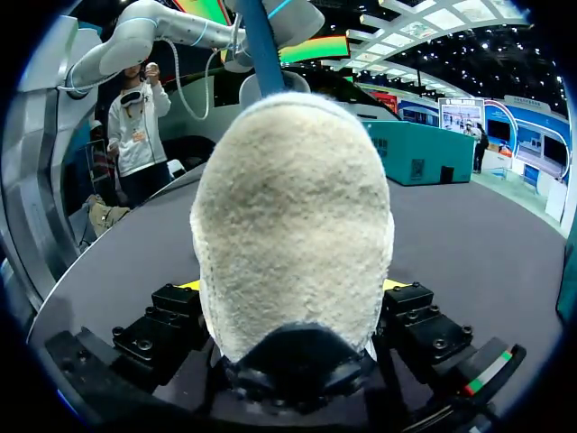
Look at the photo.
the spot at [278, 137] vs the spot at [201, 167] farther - The spot at [201, 167].
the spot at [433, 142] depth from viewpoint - 33cm.
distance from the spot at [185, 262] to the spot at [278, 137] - 19cm.
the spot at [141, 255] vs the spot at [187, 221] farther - The spot at [187, 221].
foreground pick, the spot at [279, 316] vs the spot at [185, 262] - The spot at [279, 316].
